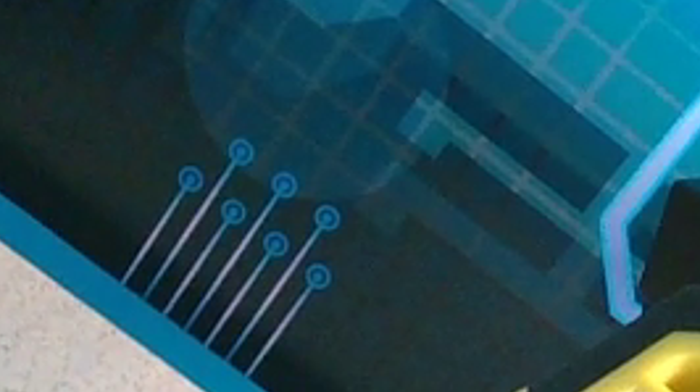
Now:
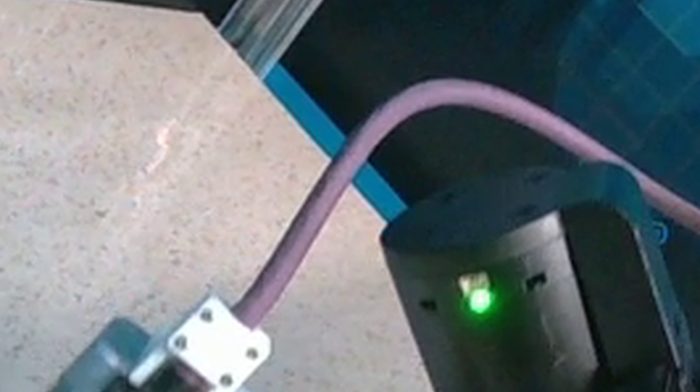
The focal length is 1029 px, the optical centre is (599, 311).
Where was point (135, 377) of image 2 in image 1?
moved
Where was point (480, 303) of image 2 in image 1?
moved
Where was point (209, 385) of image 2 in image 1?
moved
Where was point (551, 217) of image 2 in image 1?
moved
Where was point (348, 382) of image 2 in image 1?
out of view
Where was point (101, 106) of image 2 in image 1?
out of view
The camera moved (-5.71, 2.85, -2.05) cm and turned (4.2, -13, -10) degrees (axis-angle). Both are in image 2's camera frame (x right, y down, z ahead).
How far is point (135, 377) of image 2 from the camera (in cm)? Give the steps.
In image 1: it moved, so can't triangulate
Depth by eye ≈ 24.7 cm
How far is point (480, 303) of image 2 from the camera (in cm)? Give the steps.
In image 1: it moved, so can't triangulate
Depth by eye ≈ 25.3 cm
